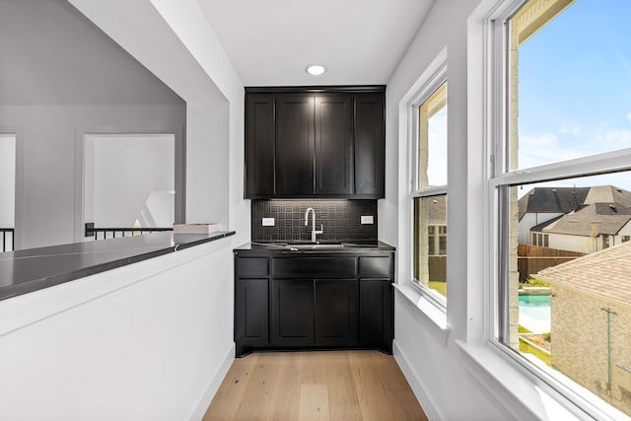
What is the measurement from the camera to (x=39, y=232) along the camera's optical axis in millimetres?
3680

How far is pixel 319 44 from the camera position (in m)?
2.68

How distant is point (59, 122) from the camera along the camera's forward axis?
3689mm

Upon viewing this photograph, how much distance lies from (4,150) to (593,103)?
7979 mm

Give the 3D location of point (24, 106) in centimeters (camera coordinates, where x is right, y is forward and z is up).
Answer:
(-299, 368, 106)

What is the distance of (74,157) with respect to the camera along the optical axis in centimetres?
368

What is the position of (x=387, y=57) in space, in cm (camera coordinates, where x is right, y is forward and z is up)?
(59, 291, 124)

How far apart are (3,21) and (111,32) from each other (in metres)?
2.06

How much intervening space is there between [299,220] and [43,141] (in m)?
2.74

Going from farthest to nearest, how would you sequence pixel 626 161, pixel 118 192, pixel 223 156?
pixel 118 192 > pixel 223 156 > pixel 626 161

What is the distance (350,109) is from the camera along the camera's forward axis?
3.60 meters

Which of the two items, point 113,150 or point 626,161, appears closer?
point 626,161

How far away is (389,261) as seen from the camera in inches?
128

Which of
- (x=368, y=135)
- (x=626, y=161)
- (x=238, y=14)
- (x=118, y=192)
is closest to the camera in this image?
(x=626, y=161)

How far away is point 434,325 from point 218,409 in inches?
58.6

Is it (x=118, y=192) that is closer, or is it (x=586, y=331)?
(x=586, y=331)

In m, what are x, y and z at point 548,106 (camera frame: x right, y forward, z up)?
(0.83, 1.28, 0.37)

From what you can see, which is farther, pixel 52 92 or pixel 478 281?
pixel 52 92

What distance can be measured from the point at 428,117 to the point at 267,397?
2365 mm

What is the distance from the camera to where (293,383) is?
2.71 meters

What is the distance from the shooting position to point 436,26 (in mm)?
2137

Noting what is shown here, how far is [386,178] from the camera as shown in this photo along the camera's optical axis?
3.54 m

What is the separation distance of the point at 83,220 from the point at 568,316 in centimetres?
408
